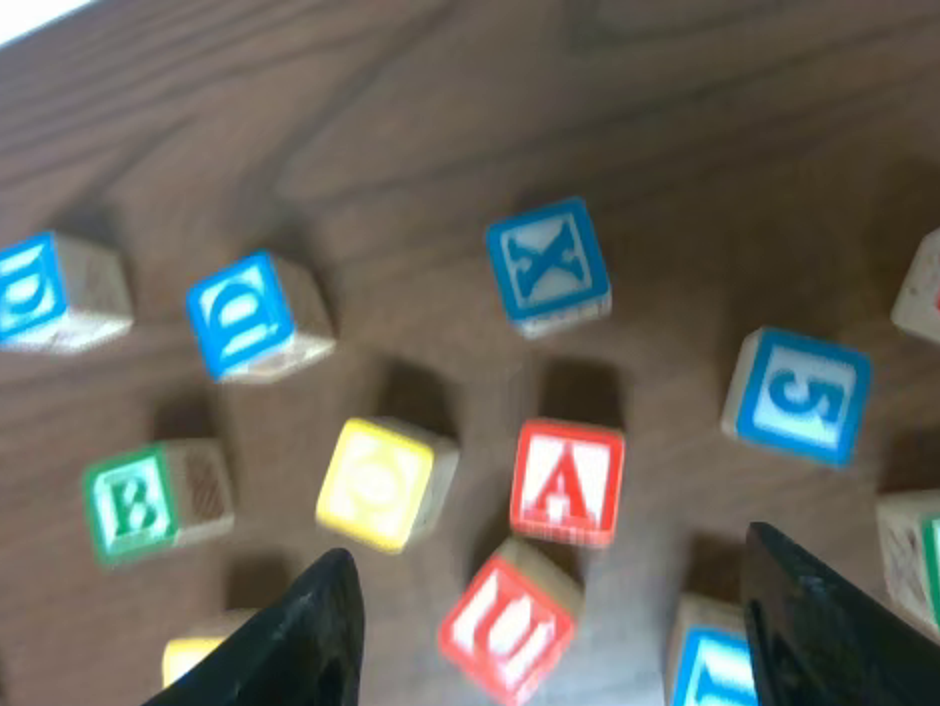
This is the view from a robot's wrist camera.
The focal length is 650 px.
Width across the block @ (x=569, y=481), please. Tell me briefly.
The real width of the block @ (x=569, y=481) is roughly 30 mm.
